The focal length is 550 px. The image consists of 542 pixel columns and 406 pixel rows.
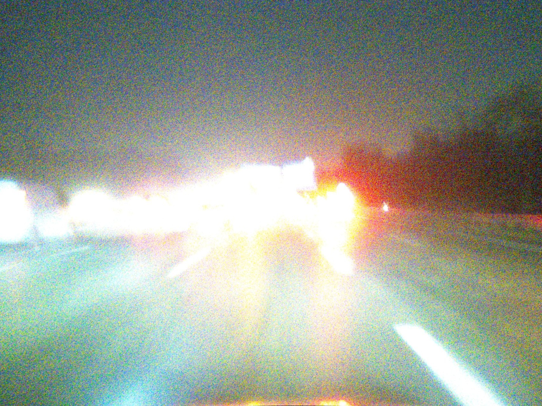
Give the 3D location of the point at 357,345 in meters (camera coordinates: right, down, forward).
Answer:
(0.94, 1.46, 5.87)

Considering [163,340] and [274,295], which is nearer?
[163,340]

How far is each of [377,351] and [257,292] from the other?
12.1 feet

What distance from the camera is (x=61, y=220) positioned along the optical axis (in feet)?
61.6

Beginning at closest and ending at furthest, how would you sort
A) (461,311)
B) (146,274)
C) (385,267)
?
(461,311), (146,274), (385,267)

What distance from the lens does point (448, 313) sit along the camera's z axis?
24.9 ft

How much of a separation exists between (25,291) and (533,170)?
4266 cm

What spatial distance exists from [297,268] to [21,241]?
333 inches

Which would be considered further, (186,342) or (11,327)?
(11,327)

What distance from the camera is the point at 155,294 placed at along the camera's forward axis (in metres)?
8.91

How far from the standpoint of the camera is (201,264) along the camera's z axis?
13.1m

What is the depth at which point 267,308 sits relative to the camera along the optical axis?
7976 mm

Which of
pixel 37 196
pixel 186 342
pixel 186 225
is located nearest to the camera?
pixel 186 342

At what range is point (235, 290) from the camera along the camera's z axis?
9.34 m

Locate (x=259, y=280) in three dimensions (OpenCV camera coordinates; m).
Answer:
(-0.21, 1.40, 10.32)

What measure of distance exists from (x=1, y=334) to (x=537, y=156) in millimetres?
44284

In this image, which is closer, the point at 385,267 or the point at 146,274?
the point at 146,274

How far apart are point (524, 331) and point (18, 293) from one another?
299 inches

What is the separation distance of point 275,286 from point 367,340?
13.1ft

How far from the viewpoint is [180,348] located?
5.85m

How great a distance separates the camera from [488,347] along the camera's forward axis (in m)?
5.82

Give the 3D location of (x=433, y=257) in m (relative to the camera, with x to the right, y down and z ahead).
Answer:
(4.38, 1.41, 14.56)

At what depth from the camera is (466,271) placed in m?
12.1
